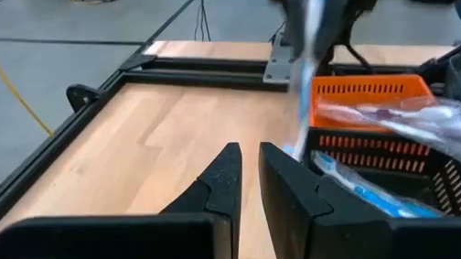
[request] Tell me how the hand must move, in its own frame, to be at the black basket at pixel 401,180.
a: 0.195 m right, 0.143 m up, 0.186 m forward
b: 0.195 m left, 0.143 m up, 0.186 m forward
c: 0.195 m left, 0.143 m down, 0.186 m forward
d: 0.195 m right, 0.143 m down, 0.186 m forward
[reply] d
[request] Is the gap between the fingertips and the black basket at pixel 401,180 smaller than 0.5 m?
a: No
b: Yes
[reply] b
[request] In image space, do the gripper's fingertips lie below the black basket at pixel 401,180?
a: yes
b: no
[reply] b
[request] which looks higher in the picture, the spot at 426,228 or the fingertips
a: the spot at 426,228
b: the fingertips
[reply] b
